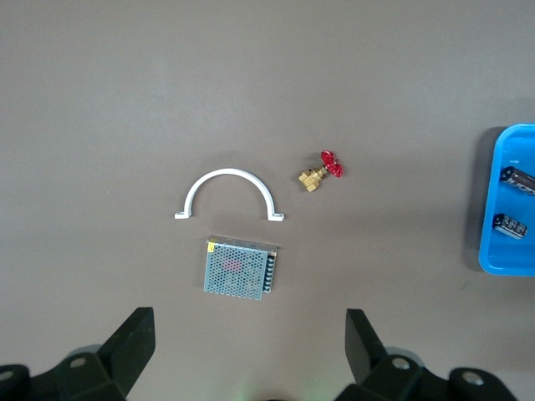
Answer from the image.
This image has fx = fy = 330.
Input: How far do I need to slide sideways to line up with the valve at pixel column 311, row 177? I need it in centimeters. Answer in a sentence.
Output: The TCP must translate sideways to align with the valve at pixel column 311, row 177, by 8.1 centimeters to the right.
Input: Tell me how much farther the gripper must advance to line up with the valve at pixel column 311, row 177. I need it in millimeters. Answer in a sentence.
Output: In the gripper's forward direction, the gap from the tips to the valve at pixel column 311, row 177 measures 407 millimeters.
